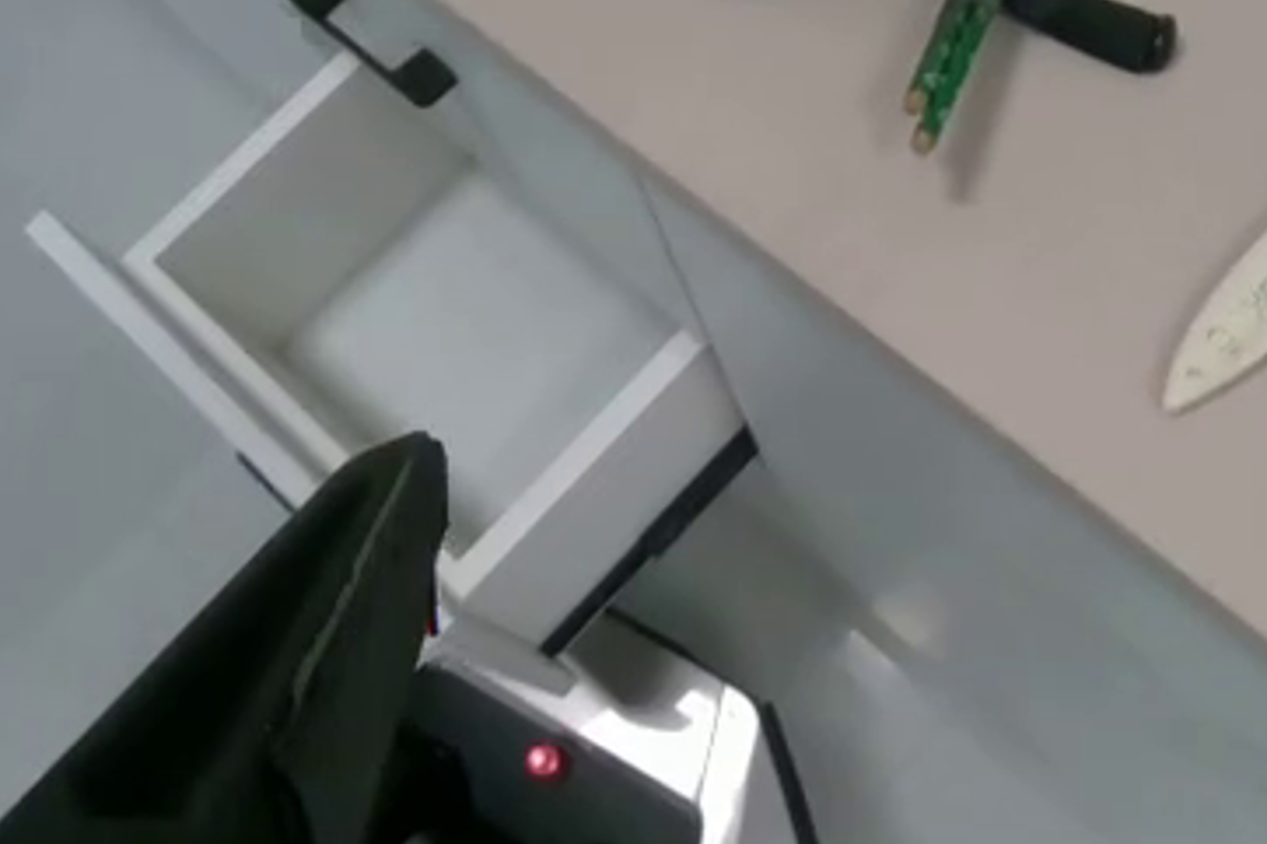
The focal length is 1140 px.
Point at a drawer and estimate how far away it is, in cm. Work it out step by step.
Pixel: (358, 299)
Endpoints: (234, 152), (628, 561)
Size in the image = √((628 − 234)² + (561 − 152)²) = 568 px
True size ≈ 35.6 cm
Depth = focal length × true size ÷ size in the image = 1140 × 35.6 ÷ 568 = 71.5 cm
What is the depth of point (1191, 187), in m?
0.328
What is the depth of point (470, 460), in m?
0.748
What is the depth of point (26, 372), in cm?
127.9
